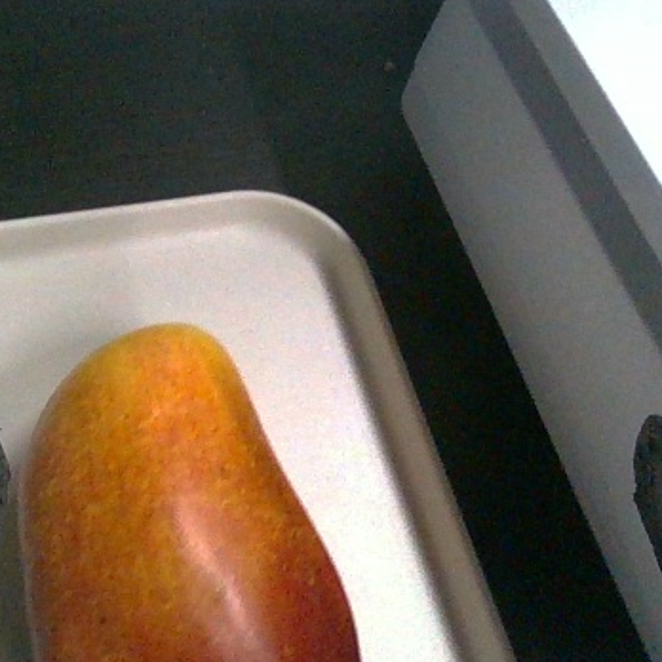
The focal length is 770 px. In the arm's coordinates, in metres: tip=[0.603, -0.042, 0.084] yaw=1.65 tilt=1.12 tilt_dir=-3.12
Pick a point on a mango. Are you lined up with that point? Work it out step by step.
Mango: at (189, 603)
Spot straight below the gripper: (267, 561)
Error right in the image ≈ -0.015 m
Error up in the image ≈ -0.008 m
Image right, in the arm's axes = (cos(yaw), sin(yaw)) = (cos(1.65), sin(1.65)) = (-0.079, 0.997)
Image up, in the arm's axes = (-sin(yaw), cos(yaw)) = (-0.997, -0.079)
Move = error right * image right + error up * image up = -0.015 * (-0.079, 0.997) + (-0.008) * (-0.997, -0.079) = (0.009, -0.014) m
Goal = tip + move = (0.603, -0.042) + (0.009, -0.014) = (0.612, -0.056) m
Length of the move = sqrt(0.009^2 + (-0.014)^2) = 0.017 m
Lined up (within 0.02 m)? 0.017 < 0.02, so yes
